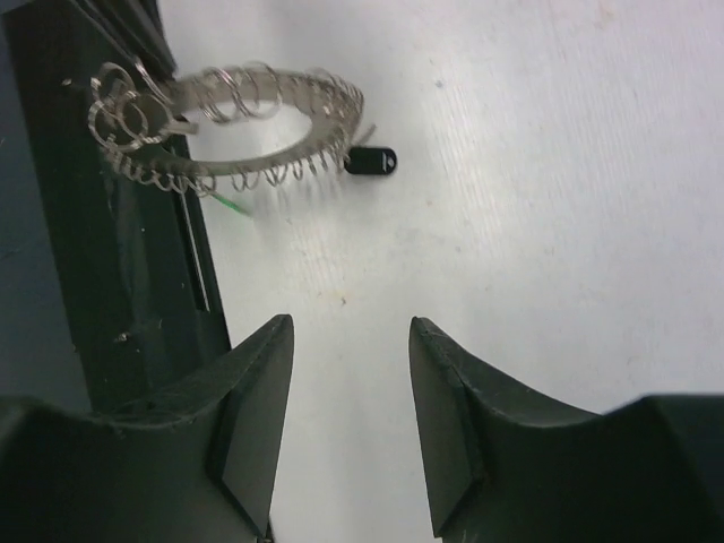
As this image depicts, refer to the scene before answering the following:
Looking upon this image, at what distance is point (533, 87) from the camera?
0.337 meters

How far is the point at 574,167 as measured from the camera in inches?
13.10

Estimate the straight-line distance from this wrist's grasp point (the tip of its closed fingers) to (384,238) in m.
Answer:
0.217

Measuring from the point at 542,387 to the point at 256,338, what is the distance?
0.942ft

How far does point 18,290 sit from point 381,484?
0.386m

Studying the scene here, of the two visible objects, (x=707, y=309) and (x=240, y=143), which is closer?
(x=707, y=309)

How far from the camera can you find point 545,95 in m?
0.335

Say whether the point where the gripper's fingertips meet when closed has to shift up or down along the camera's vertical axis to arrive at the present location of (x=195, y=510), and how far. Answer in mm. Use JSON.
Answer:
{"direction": "down", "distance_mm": 17}

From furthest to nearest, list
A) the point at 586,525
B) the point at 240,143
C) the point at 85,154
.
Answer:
the point at 85,154
the point at 240,143
the point at 586,525

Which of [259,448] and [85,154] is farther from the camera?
[85,154]

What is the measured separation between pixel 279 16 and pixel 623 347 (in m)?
0.381

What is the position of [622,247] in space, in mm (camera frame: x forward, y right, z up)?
(328, 195, 17)

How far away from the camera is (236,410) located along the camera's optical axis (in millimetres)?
80

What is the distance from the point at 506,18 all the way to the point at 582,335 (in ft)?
0.817

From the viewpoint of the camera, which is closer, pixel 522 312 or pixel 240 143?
pixel 522 312

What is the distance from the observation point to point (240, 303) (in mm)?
384

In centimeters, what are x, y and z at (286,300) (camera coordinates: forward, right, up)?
(37.7, -6.1, -2.6)

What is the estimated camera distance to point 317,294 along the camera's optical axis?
37.2 cm

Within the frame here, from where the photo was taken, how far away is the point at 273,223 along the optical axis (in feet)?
1.238

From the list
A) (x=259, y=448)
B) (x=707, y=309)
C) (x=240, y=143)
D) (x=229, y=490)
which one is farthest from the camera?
(x=240, y=143)

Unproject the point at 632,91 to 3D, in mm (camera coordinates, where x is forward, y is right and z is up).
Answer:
(324, 201, 132)

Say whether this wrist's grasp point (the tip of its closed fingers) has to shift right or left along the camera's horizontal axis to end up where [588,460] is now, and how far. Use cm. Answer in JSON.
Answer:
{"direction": "right", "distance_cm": 2.5}

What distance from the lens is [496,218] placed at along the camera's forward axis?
344 mm

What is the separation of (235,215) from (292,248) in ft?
0.192

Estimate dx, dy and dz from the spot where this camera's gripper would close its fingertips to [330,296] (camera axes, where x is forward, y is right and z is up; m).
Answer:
(0.220, -0.021, -0.003)

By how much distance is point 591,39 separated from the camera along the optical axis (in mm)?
329

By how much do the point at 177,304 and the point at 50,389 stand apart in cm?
15.9
